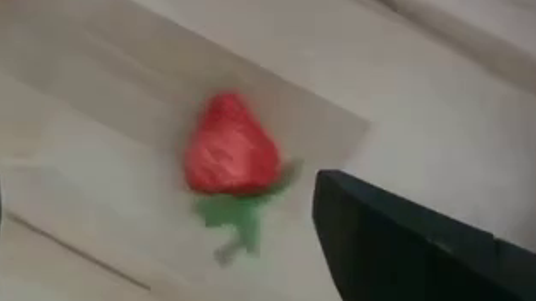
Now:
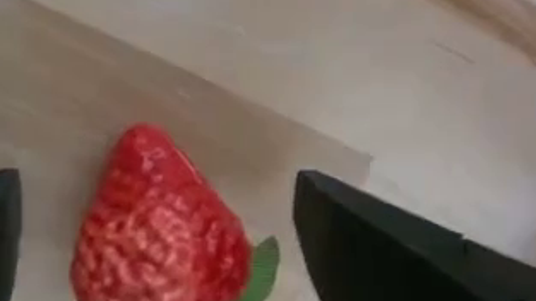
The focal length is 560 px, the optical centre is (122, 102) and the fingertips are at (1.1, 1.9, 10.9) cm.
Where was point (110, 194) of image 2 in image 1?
[214, 129]
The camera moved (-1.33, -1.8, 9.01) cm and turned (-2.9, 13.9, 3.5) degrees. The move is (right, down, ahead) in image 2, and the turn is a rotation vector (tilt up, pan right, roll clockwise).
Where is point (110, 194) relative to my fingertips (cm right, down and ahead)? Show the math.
Match in image 1: (214, 129)
Lens distortion: small
Corrected for the turn = (214, 129) rotated by (2.9, -13.9, -3.5) degrees = (78, 99)
Shift in y = 99 − 194 = -95 px
Pixels from centre = 99 − 102 = -3 px
Depth = (focal length × move down − pixels from centre × move ahead) ÷ shift = (560 × (-1.8) − (-3) × 9.01) ÷ (-95) = (-1008 − (-27.03)) ÷ (-95) = -980.97 ÷ (-95) = 10.3 cm
Right of the camera = (x − centre x) × depth ÷ focal length = (110 − 122) × 10.3 ÷ 560 = -0.2 cm
Down from the camera = (y − centre y) × depth ÷ focal length = (194 − 102) × 10.3 ÷ 560 = 1.7 cm
Offset = (right, down, depth) − fingertips = (-0.2, 1.7, 10.3) − (1.1, 1.9, 10.9) = (-1.3, -0.2, -0.6) cm
Would the fingertips close on that exact spot? yes
